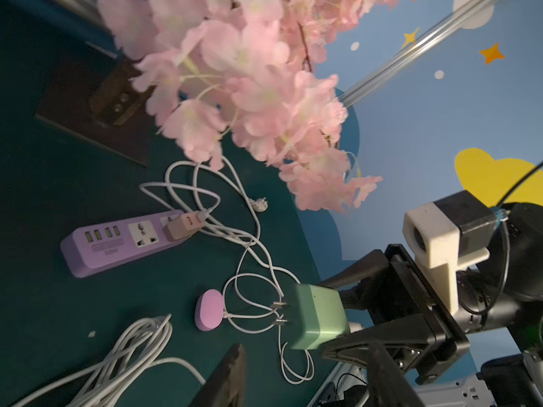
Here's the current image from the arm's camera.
Does the green charger block at x=316, y=317 stay within the width that fits between gripper fingers opened to 20 millimeters?
A: No
B: Yes
Answer: A
The purple power strip is fixed in place. Closer to the camera or farther from it: which way does the green charger block at x=316, y=317 have to go to reach it?
A: farther
B: closer
Answer: A
To get to the purple oval headset case at x=208, y=310, which way along the depth axis does the green charger block at x=316, y=317 move, closer to the camera or farther from it?
A: farther
B: closer
Answer: A
Is the purple oval headset case at x=208, y=310 located up or down from the purple power strip, as seen in the picture?
A: up
B: down
Answer: B
To put the purple power strip at the green charger block at x=316, y=317, which way in the frame must it move? Pick up or down.
A: down
B: up
Answer: A
